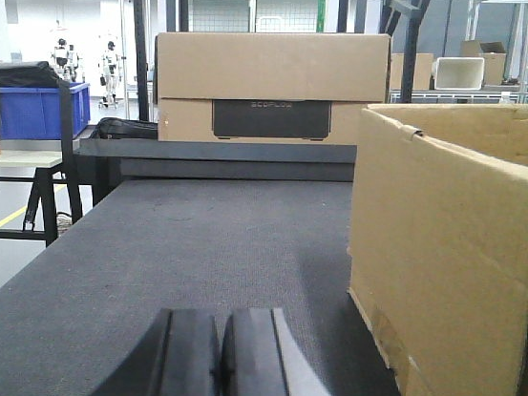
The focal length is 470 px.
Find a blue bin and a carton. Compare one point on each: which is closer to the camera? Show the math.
Blue bin: pixel (30, 110), depth ≈ 152.0 cm
Carton: pixel (236, 87), depth ≈ 98.8 cm
Depths: 98.8 < 152.0
Closer to the camera: carton
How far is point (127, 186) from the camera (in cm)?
98.3
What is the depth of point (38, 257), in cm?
63.3
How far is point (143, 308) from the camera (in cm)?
48.4
